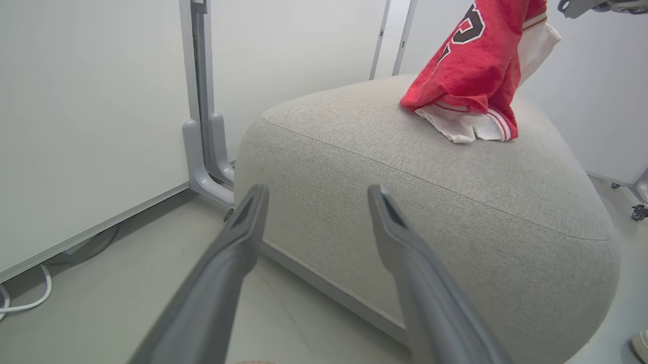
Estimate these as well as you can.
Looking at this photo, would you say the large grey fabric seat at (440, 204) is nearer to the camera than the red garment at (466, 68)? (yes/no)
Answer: yes
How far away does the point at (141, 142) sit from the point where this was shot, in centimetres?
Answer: 54.7 cm
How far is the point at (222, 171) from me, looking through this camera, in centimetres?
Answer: 75.5 cm
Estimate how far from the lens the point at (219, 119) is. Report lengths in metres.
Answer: 0.699 m
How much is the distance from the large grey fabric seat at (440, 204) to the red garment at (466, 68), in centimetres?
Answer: 20.0 cm
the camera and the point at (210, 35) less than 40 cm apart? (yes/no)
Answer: no
